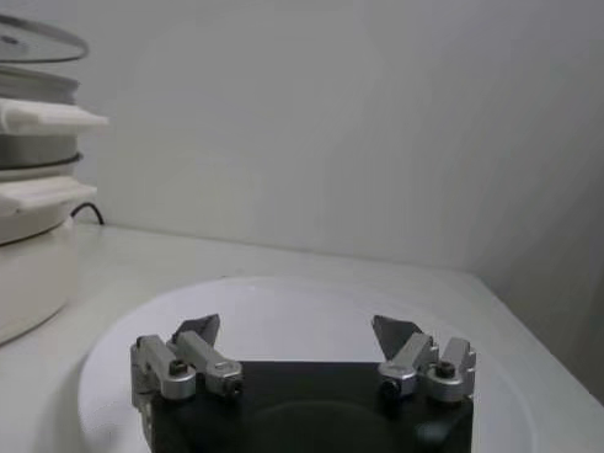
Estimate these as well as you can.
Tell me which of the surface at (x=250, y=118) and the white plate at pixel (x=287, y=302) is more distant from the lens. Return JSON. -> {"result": "surface at (x=250, y=118)"}
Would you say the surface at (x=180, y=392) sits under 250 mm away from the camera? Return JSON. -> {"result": true}
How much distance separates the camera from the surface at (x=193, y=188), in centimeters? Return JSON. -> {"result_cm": 64.9}
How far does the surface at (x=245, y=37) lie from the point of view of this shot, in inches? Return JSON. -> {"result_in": 23.4}
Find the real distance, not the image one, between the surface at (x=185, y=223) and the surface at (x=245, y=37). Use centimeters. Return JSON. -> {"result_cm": 30.5}
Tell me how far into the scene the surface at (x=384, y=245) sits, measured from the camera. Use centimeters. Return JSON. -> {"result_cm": 64.7}
